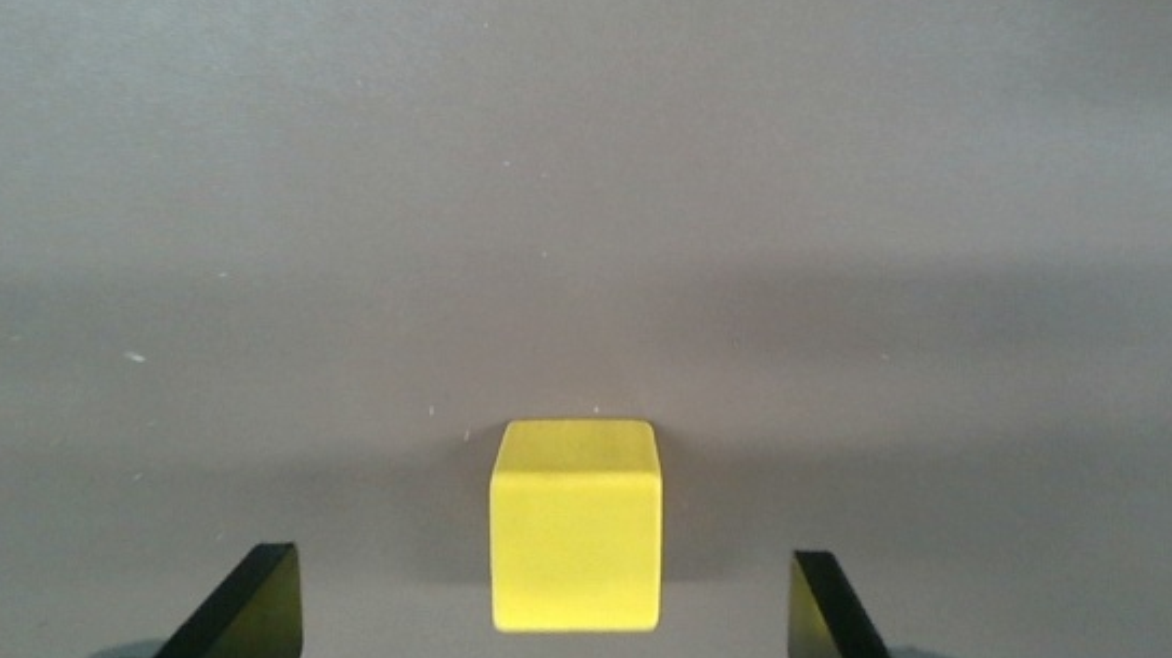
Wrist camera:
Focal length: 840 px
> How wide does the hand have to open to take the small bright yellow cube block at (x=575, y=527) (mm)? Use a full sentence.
The physical width of the small bright yellow cube block at (x=575, y=527) comes out to 50 mm.
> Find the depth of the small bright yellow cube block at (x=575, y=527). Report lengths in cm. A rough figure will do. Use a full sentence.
The range from the camera to the small bright yellow cube block at (x=575, y=527) is 24 cm.
